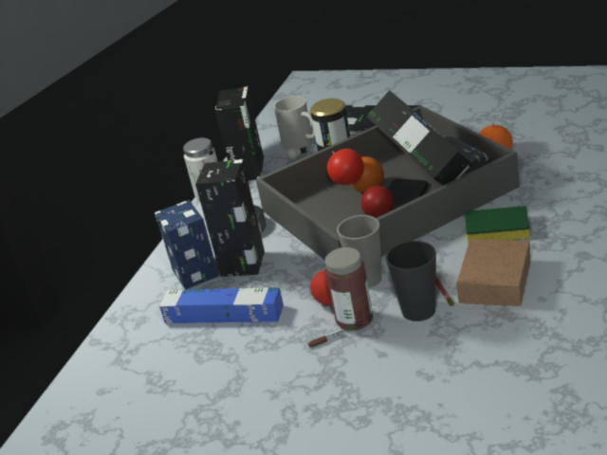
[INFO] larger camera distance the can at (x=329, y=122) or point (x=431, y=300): can at (x=329, y=122)
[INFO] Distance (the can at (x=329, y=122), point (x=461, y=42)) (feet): 10
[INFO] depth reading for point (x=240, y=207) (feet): 6
